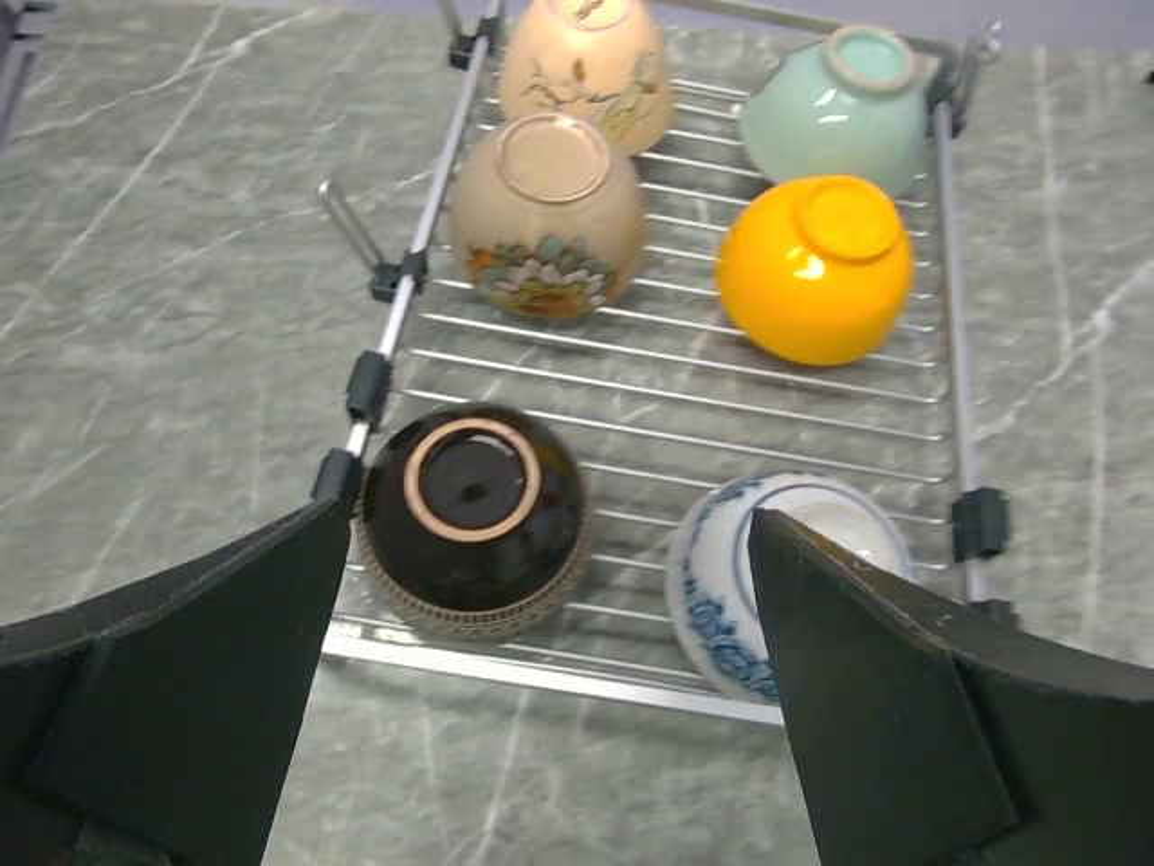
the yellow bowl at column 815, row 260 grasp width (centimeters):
9.7
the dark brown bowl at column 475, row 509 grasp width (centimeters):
9.7
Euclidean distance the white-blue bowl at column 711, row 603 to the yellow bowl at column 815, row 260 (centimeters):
18.1
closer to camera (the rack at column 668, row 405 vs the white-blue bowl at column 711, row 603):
white-blue bowl
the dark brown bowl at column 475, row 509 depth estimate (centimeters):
28.0
